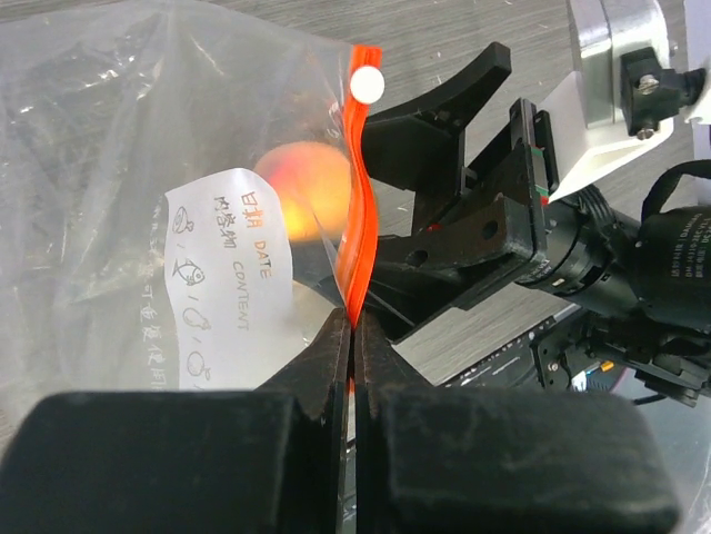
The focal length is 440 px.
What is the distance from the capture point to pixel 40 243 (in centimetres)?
26.7

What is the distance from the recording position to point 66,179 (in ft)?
0.881

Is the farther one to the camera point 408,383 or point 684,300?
point 684,300

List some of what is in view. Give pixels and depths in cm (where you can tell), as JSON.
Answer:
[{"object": "zip-top bag", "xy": [133, 145], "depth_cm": 28.3}, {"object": "white printed label", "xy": [228, 278]}]

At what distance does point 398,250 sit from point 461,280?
2.9 cm

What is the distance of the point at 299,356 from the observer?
0.101 m

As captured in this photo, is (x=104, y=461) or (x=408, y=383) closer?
(x=104, y=461)

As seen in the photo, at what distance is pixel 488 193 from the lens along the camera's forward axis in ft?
0.657

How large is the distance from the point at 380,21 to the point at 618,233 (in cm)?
24.9

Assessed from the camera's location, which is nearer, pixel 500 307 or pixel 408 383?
pixel 408 383

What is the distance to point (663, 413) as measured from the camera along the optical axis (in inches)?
24.26

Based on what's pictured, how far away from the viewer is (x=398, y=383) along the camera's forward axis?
0.085 m

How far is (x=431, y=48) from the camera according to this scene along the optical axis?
14.61 inches

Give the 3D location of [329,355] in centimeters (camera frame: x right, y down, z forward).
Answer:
(-0.6, 2.0, 10.1)

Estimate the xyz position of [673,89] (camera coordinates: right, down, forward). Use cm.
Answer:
(10.1, -5.7, 13.7)

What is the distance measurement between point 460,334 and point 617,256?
8.96 inches

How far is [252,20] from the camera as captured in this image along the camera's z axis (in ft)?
0.997

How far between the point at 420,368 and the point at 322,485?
36.4 cm
